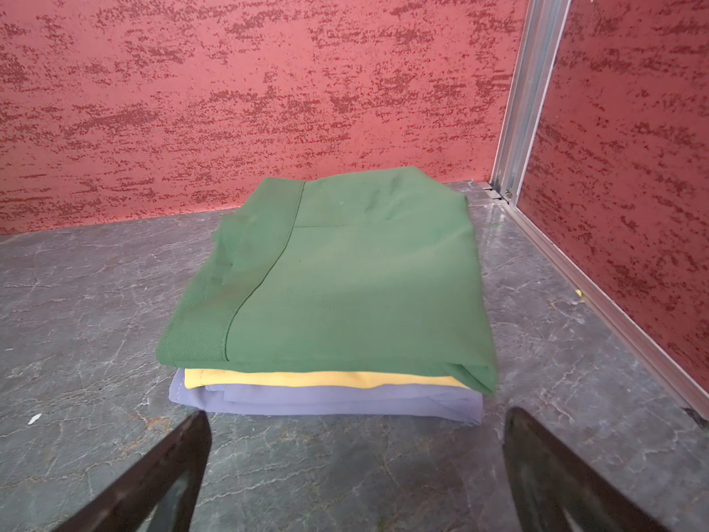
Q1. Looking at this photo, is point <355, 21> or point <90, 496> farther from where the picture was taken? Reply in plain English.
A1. Looks like point <355, 21>.

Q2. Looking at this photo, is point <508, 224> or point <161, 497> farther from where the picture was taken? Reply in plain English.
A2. Looks like point <508, 224>.

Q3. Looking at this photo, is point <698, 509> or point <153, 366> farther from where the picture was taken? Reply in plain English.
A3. Looks like point <153, 366>.

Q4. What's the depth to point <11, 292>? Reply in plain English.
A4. Depth: 0.330 m.

